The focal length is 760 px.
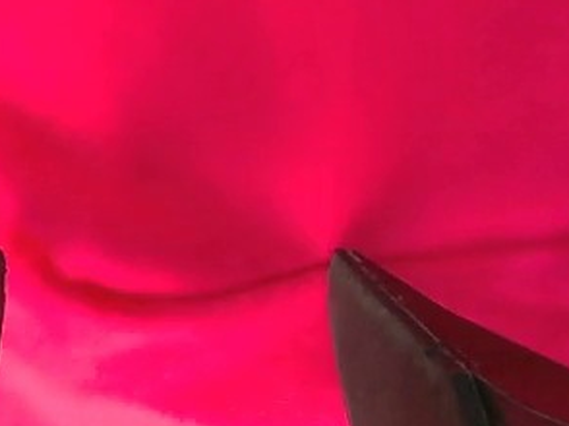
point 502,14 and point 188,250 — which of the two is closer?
point 502,14

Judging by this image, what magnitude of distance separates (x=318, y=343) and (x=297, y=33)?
7.0 cm

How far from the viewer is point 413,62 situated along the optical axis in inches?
5.46

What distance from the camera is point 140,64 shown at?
148 mm

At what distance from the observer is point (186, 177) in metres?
0.16

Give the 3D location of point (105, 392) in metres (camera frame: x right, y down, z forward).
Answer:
(-0.045, 0.045, 0.188)

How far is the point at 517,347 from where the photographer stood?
0.10 m

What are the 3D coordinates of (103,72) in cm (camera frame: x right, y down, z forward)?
(-3.7, -2.9, 15.0)

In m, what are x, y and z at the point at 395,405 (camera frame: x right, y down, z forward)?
(0.015, 0.027, 0.110)

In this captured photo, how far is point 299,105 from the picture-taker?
14.6cm

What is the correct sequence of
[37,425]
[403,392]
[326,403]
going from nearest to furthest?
1. [403,392]
2. [326,403]
3. [37,425]

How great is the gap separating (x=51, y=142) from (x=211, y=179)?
36 mm

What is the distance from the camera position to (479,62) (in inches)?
5.33

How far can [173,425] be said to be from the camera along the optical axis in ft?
0.62

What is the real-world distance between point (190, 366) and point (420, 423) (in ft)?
0.29

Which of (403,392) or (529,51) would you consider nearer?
(403,392)

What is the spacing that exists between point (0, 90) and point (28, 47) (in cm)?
1.2

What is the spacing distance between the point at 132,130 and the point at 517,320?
8.5 centimetres

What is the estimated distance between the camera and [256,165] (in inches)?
6.03

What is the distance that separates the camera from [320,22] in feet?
0.46

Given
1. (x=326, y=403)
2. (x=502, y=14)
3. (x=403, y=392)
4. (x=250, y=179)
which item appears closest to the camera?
(x=403, y=392)

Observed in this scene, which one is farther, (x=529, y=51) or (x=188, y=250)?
(x=188, y=250)
